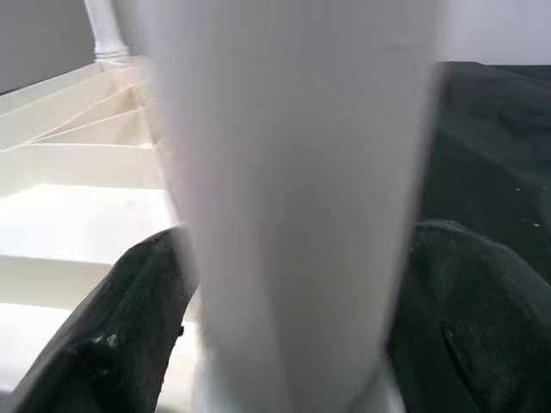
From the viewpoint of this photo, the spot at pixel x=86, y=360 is 5 centimetres away.
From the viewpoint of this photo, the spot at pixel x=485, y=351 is 6 centimetres away.
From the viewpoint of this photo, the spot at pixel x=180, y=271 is 8 centimetres away.
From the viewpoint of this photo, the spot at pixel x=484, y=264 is 7 centimetres away.
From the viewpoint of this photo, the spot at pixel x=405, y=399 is 7 centimetres away.
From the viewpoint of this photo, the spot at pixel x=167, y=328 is 7 centimetres away.
